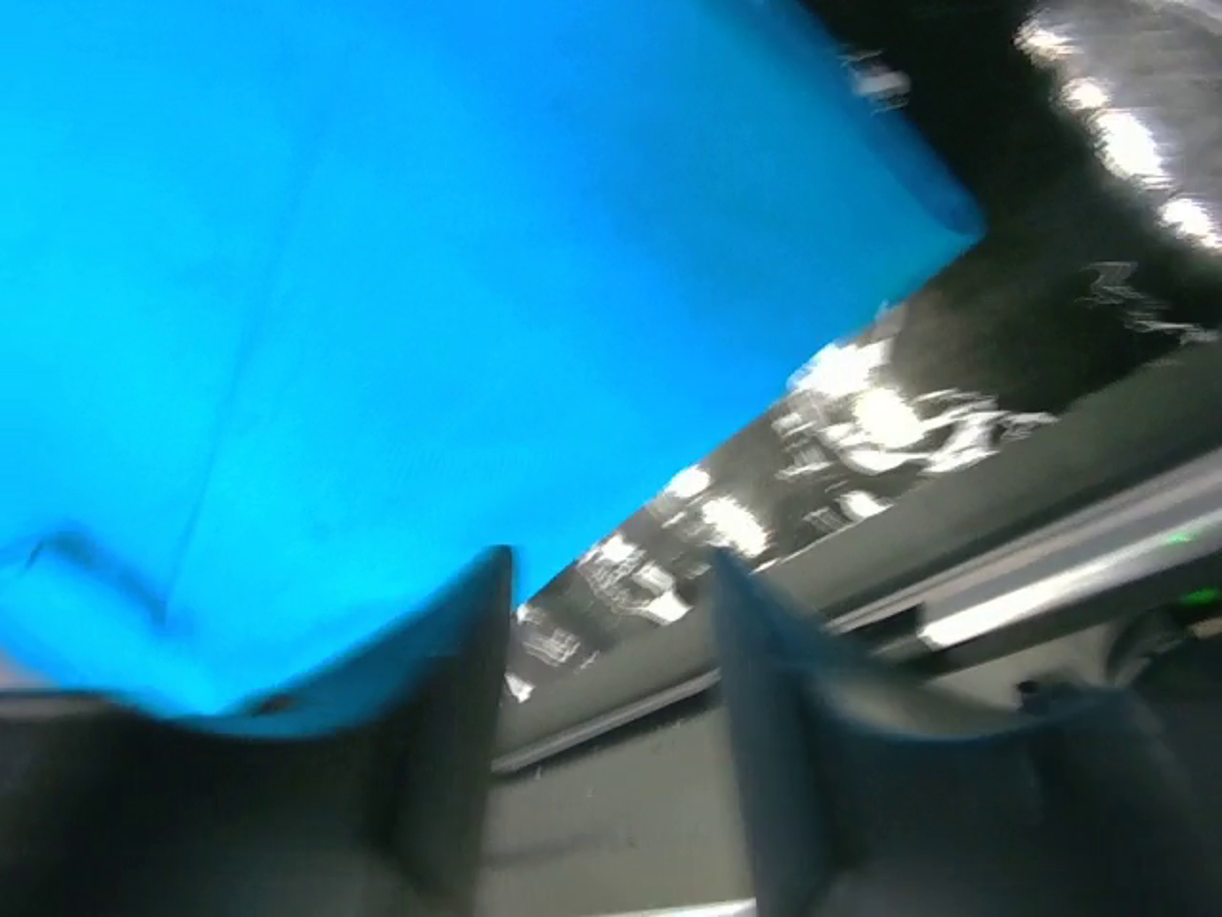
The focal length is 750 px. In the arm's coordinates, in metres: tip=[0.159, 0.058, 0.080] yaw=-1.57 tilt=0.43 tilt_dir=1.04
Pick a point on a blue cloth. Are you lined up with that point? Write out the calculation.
Blue cloth: at (384, 287)
Going straight down, the gripper lands at: (705, 393)
Gap right in the image ≈ -0.095 m
Gap up in the image ≈ 0.017 m
Image right, in the arm's axes = (cos(yaw), sin(yaw)) = (cos(-1.57), sin(-1.57)) = (0.001, -1.000)
Image up, in the arm's axes = (-sin(yaw), cos(yaw)) = (1.000, 0.001)
Move = gap right · image right + gap up · image up = -0.095 · (0.001, -1.000) + 0.017 · (1.000, 0.001) = (0.017, 0.095) m
Target = tip + move = (0.159, 0.058) + (0.017, 0.095) = (0.176, 0.153) m
Length of the move = √(0.017² + 0.095²) = 0.097 m
Lined up (within 0.02 m)? 0.097 ≥ 0.02, so no
